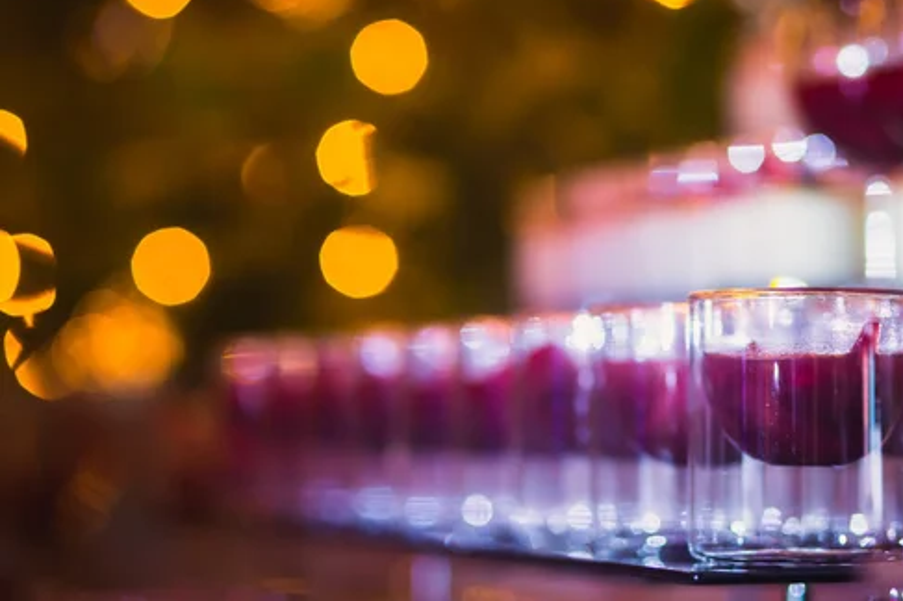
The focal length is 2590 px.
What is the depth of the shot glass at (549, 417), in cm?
82.4
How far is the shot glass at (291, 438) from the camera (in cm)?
103.9
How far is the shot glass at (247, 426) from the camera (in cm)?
108.1
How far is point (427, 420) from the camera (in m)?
0.93
